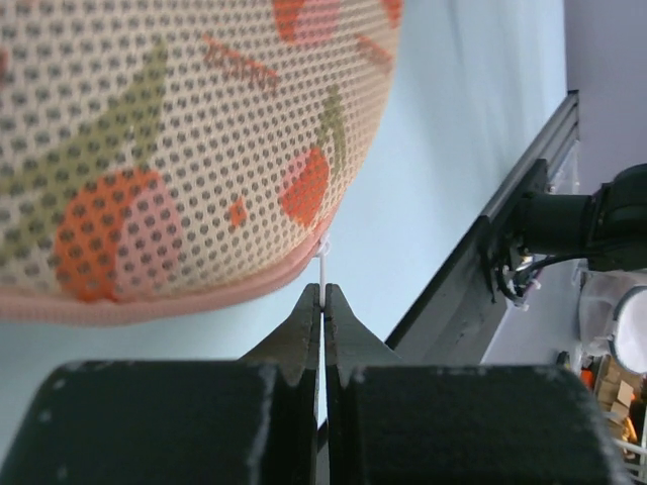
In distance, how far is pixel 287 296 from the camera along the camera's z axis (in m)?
0.18

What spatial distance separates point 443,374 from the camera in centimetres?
3.4

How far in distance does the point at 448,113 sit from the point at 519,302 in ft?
0.81

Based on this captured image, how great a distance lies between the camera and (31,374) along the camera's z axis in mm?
107

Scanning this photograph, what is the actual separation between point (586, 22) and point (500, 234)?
38.4 cm

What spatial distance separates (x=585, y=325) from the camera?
0.73 metres

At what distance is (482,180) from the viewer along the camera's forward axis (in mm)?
355

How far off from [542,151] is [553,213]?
139 millimetres

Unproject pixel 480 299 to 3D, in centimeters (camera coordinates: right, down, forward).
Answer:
(14.2, 5.2, 36.0)

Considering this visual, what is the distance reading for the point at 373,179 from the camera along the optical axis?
22.1 cm

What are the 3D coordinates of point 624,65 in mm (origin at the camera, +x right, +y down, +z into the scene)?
(410, -244, 536)

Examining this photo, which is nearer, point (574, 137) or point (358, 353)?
point (358, 353)

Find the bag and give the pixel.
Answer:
[152,152]

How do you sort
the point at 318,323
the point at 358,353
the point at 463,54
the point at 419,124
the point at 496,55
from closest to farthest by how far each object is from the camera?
the point at 358,353 < the point at 318,323 < the point at 419,124 < the point at 463,54 < the point at 496,55

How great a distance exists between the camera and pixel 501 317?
0.41 meters

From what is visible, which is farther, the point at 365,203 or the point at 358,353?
the point at 365,203

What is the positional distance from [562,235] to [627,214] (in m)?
0.06

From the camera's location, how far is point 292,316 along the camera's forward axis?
10.8 centimetres
